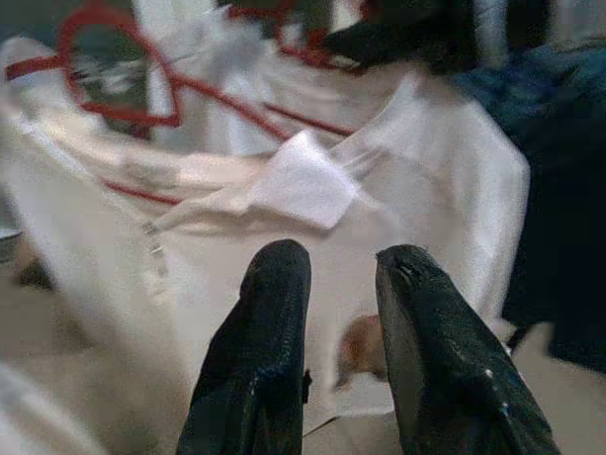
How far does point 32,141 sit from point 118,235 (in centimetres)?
9.1

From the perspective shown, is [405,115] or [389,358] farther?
[405,115]

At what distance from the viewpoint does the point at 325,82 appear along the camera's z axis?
1.121 ft

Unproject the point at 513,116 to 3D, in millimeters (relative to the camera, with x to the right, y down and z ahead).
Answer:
(192, -101, 368)

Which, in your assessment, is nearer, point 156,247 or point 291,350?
point 291,350

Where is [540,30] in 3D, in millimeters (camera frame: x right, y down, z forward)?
(133, -110, 225)

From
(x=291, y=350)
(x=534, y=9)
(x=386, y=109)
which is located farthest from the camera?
(x=386, y=109)

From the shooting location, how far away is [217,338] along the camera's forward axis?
0.069 meters

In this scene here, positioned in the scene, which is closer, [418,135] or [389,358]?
[389,358]

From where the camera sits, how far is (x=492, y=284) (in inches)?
14.16

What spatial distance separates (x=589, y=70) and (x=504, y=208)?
5.36 inches

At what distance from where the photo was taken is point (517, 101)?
0.363m

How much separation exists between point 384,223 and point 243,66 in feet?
0.655

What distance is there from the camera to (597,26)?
0.216 metres

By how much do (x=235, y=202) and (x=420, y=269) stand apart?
0.178 metres

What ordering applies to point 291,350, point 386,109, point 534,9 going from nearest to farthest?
point 291,350, point 534,9, point 386,109

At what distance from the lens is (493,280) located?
358mm

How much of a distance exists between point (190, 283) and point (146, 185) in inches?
3.13

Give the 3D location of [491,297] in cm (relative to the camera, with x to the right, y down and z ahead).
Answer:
(17.2, 6.4, 36.5)

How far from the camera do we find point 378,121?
0.997 feet

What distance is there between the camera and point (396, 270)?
8.3 centimetres

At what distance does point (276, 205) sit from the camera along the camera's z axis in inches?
9.50

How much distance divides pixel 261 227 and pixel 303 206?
0.122ft
